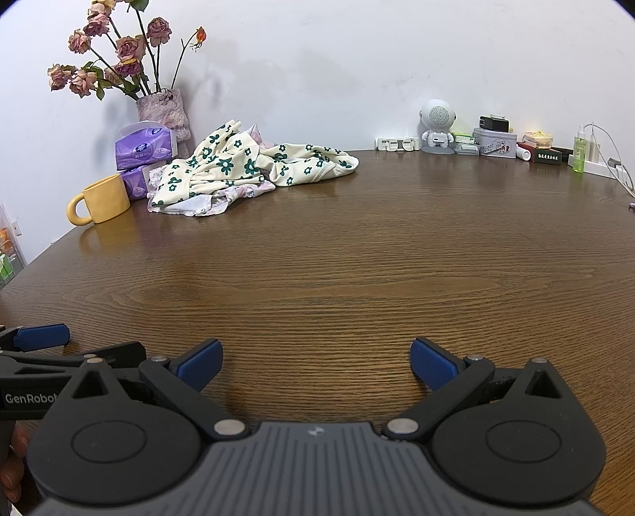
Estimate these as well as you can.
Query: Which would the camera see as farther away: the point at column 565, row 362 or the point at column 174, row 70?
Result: The point at column 174, row 70
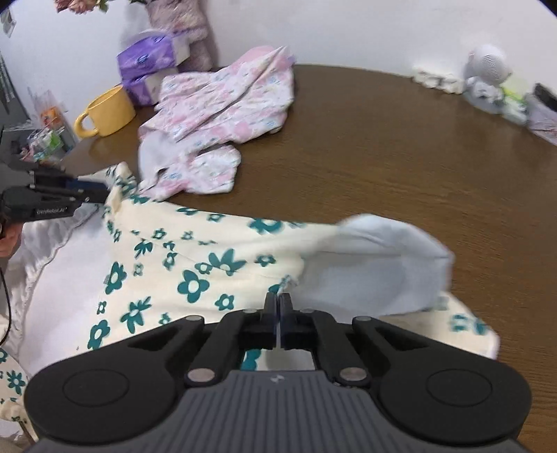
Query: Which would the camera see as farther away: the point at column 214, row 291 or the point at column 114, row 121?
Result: The point at column 114, row 121
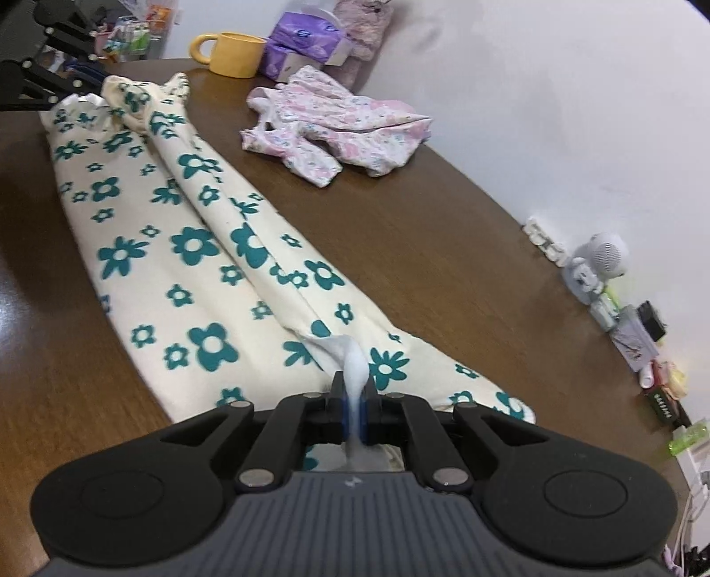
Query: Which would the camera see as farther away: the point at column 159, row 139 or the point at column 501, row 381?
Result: The point at column 501, row 381
